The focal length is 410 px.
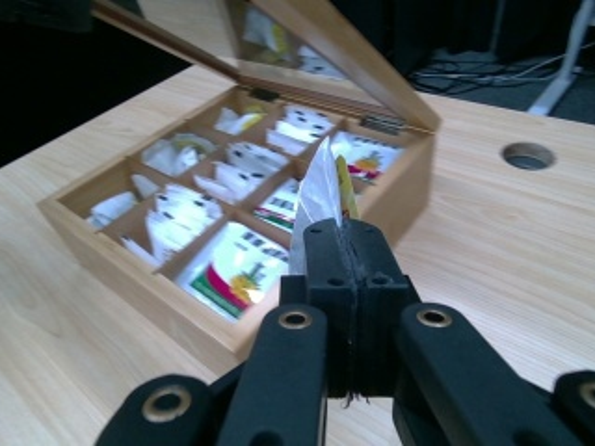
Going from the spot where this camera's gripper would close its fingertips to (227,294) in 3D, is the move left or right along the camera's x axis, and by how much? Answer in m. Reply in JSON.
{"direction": "left", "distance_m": 0.053}

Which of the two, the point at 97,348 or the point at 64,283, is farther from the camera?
the point at 64,283

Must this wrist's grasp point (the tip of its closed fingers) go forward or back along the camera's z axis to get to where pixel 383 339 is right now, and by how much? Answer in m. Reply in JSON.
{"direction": "back", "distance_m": 0.033}

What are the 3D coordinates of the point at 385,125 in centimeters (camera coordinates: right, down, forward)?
(7.4, -8.2, 33.7)

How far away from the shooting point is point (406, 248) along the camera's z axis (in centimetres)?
33.4

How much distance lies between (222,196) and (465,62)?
2.130 metres

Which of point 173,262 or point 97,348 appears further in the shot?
point 97,348

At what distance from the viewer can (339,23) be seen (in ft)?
0.599

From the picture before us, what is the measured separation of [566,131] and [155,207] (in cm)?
42.0

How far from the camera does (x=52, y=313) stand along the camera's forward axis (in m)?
0.335

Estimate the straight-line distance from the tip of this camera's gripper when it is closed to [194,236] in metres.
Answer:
0.173

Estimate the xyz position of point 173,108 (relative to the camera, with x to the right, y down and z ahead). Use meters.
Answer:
(-0.178, -0.165, 0.586)

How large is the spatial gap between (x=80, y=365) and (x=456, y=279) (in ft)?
0.933

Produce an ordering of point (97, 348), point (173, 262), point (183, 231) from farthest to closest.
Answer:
1. point (97, 348)
2. point (183, 231)
3. point (173, 262)

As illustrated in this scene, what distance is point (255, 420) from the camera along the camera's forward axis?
5.0cm

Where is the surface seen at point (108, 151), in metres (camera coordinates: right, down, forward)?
(-0.241, -0.092, 0.520)

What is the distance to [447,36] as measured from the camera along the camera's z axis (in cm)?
212.1

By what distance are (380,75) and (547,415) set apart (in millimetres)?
208

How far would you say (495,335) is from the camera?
0.267 m

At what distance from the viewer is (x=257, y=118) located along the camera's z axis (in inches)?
15.81

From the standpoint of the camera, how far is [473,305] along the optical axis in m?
0.286

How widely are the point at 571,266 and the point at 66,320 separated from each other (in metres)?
0.396

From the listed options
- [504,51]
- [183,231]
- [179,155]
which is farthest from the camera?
[504,51]

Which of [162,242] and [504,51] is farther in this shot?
[504,51]

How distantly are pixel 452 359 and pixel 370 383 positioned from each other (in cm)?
2.5

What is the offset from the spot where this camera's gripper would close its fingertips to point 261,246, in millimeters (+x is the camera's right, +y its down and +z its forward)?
(-34, 9, 151)

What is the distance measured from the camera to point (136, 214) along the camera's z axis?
0.300 m
